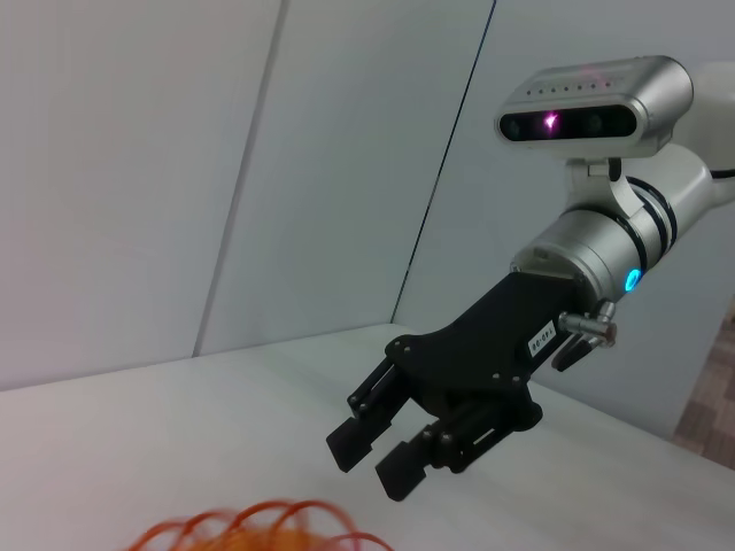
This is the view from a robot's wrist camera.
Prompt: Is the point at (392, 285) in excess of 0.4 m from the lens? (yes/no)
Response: Yes

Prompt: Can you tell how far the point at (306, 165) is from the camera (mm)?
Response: 676 mm

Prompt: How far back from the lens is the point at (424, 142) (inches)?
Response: 33.8 in

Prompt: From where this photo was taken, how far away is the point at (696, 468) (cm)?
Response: 75.1 cm

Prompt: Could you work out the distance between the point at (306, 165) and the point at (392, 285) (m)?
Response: 0.296 m

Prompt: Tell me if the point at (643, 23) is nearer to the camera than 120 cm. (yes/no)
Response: Yes

